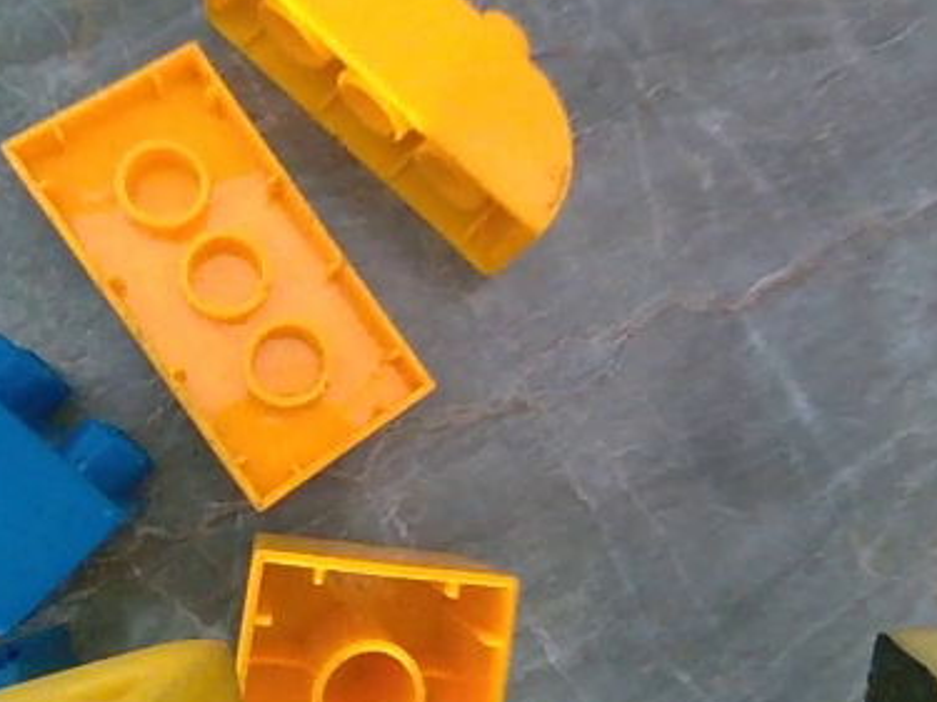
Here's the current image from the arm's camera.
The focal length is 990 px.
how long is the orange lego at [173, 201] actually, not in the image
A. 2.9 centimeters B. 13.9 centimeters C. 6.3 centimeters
C
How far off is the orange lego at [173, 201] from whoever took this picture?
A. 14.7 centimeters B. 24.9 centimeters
A
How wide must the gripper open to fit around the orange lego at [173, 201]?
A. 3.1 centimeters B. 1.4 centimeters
A
